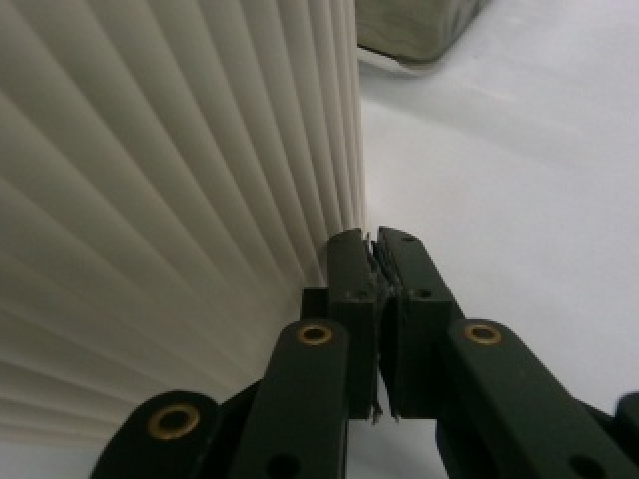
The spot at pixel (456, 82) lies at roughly 158 millimeters from the camera.
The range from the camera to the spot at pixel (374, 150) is 148 millimeters.
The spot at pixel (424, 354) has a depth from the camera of 74 millimeters.
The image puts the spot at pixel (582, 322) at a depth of 111 millimeters.
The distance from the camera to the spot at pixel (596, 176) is 131 millimeters.
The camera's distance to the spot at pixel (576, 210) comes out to 126 millimeters.
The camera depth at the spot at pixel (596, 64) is 153 millimeters.
